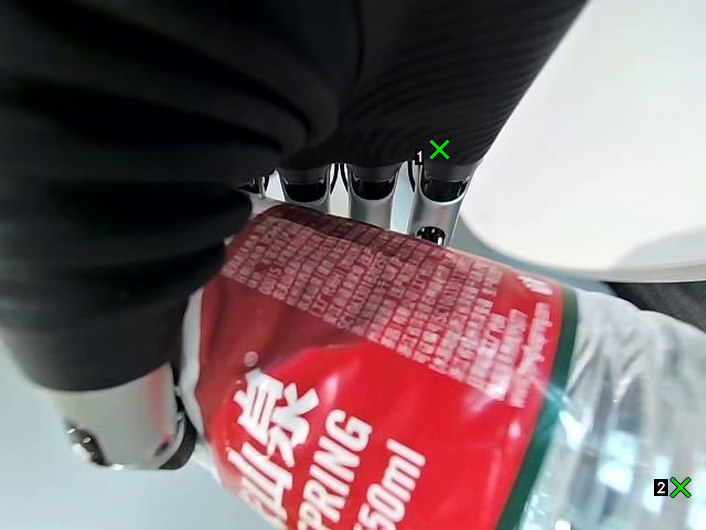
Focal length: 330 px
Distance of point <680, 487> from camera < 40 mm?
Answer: No.
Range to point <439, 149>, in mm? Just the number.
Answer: 75
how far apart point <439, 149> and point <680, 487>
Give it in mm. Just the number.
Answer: 81
